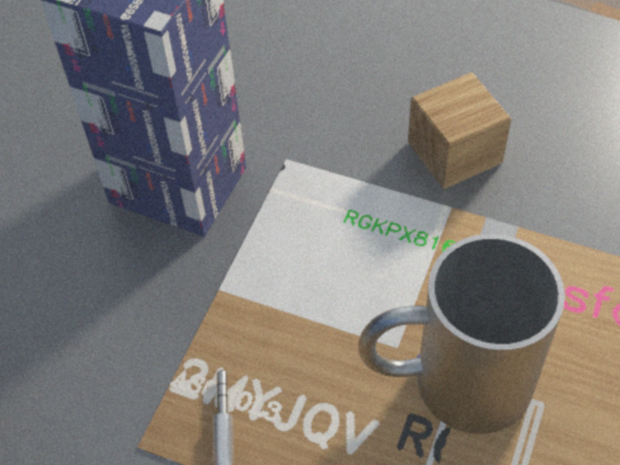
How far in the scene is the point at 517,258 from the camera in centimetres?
54.2

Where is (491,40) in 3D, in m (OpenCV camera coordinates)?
(0.139, -0.148, 0.766)

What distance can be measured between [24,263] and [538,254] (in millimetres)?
337

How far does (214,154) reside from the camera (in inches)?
25.06

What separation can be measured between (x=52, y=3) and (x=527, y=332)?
324mm

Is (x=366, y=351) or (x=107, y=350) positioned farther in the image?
(x=107, y=350)

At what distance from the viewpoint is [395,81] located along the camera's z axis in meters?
0.74

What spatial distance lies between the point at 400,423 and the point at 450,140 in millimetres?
187

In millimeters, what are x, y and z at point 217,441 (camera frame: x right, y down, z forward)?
(-53, 120, 572)

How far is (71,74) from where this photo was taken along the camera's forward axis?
0.58m

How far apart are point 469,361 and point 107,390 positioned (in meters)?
0.23

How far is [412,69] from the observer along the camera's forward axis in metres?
0.75

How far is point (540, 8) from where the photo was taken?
2.572ft

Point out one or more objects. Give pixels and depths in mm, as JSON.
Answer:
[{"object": "box", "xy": [150, 74], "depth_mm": 548}, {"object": "mug", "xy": [484, 308], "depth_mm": 593}, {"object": "plug", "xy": [222, 430], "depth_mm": 576}, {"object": "block", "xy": [458, 130], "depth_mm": 652}]

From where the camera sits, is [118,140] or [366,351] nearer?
[366,351]

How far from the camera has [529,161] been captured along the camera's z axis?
0.70m

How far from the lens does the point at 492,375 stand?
1.703ft
